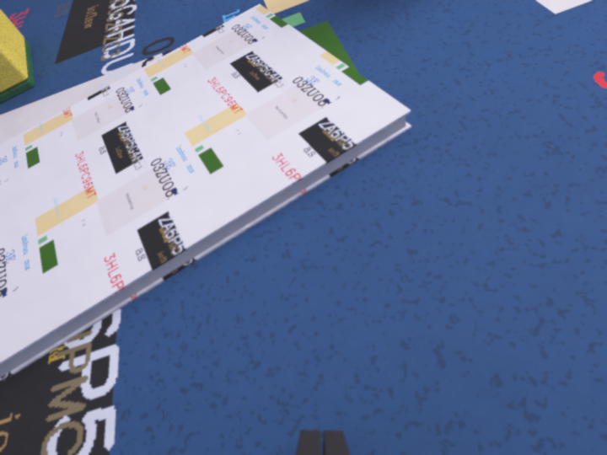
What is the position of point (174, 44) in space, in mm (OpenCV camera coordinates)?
(-97, -137, 302)

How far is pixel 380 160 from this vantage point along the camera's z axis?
0.185 metres

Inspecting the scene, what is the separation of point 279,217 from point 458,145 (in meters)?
0.086

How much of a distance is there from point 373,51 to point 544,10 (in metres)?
0.092

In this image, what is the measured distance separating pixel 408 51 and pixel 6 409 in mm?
254

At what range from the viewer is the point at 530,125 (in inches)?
6.90

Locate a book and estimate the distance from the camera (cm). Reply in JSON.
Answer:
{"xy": [170, 172], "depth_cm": 20.1}

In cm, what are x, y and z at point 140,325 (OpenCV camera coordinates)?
(-6.7, 4.0, 16.5)

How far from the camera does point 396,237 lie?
0.160 meters

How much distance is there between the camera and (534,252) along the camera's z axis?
142 mm

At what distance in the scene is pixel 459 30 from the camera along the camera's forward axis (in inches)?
8.89

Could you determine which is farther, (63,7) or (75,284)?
(63,7)

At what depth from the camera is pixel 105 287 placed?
0.551 ft

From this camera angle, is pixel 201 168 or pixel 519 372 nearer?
pixel 519 372

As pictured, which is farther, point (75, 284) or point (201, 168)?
point (201, 168)

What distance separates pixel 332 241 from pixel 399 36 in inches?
5.69

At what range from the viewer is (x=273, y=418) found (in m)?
0.132

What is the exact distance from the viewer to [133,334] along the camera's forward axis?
6.45 inches
